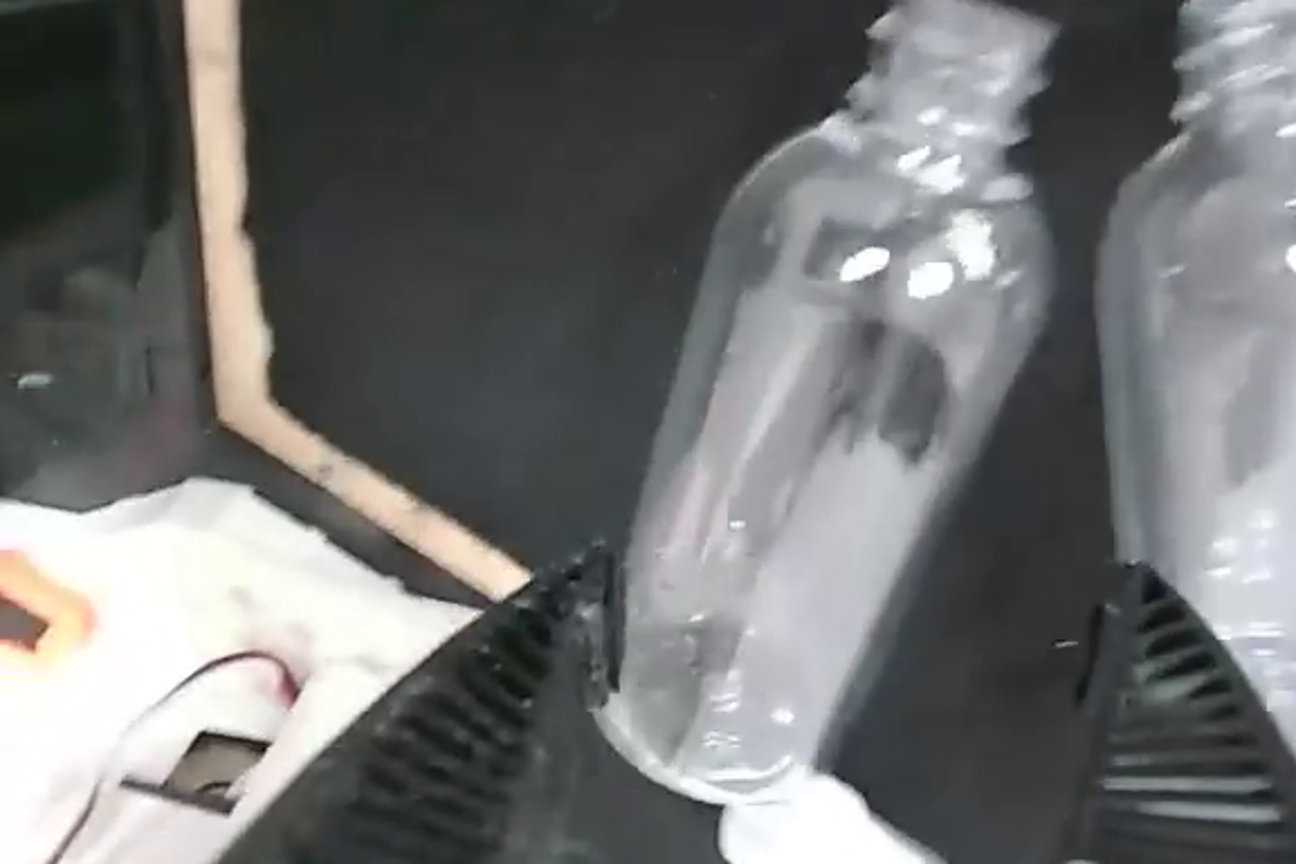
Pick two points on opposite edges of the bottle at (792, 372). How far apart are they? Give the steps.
Actual size ≈ 5.0 cm
Edge pixels: (692, 323), (970, 461)
Apparent size = √((970 − 692)² + (461 − 323)²) = 310 px
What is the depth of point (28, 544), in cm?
17.0
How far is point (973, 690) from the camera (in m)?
0.189
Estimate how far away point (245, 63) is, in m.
0.141
